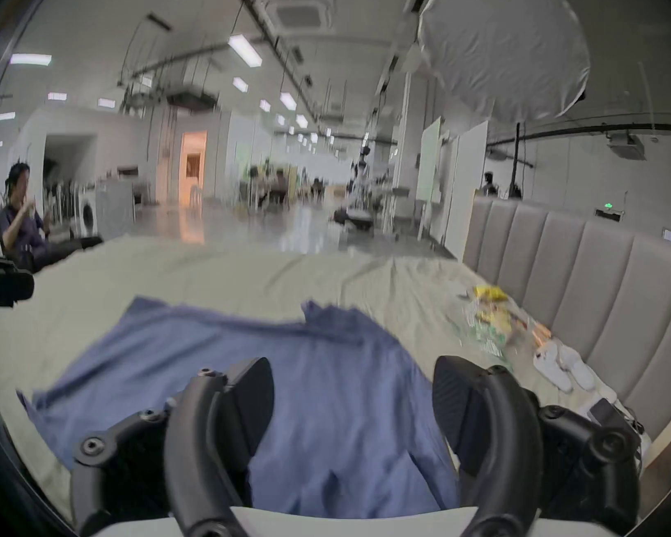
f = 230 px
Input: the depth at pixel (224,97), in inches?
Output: approximately 210.2 in
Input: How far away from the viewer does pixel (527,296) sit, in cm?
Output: approximately 58.6 cm
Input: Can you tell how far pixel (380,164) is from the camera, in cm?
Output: approximately 630.5 cm
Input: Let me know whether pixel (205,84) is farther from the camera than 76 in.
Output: yes
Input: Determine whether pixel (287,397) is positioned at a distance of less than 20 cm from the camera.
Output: no
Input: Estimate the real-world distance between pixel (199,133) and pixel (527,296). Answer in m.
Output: approximately 8.157 m
